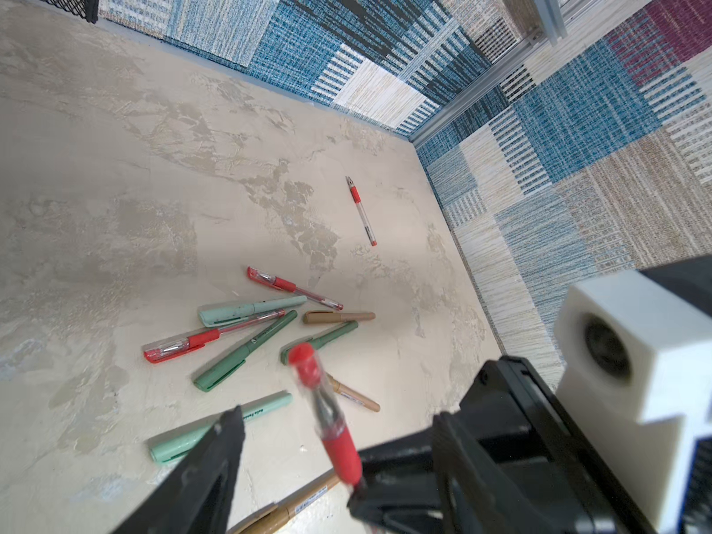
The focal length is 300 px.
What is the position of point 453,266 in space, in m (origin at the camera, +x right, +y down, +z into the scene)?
(0.240, -0.003, 0.768)

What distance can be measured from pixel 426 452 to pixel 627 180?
0.78 m

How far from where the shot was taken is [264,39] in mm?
473

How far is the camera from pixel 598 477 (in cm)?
12.8

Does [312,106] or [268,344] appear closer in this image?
[268,344]

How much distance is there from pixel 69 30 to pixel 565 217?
2.989 feet

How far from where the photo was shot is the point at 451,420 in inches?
3.22

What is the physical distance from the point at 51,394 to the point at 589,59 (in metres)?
0.99

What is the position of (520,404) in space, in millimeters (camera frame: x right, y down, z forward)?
(76, 60, 147)

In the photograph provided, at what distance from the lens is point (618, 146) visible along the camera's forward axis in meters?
0.65

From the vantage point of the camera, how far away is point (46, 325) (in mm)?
218

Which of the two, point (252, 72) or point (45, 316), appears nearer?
point (45, 316)

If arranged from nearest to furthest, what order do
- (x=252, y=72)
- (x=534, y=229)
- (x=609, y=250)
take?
(x=252, y=72) < (x=609, y=250) < (x=534, y=229)

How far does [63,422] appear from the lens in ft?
0.69

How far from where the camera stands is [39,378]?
0.21 m

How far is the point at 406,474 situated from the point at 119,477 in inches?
9.02

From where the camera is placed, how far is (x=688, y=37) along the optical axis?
1.890 ft

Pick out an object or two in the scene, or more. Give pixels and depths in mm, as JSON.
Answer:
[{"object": "dark green pen", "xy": [245, 354], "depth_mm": 310}, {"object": "bronze pen", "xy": [339, 317], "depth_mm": 423}, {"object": "table", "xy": [65, 185], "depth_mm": 255}, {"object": "mint pen", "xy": [251, 310], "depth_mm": 331}]
